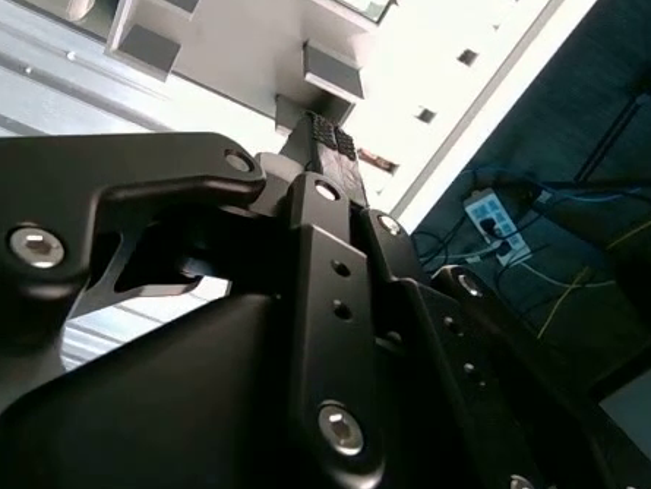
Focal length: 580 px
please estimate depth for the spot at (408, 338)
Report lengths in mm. 105 millimetres
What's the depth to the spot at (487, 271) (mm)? 1514 millimetres
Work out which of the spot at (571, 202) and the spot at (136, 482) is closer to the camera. The spot at (136, 482)
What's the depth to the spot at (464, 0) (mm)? 313 millimetres
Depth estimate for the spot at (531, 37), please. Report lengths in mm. 325 millimetres
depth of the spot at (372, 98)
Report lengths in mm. 343 millimetres
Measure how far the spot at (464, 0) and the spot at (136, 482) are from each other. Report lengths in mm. 311 millimetres
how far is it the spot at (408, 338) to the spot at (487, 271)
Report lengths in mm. 1464 millimetres
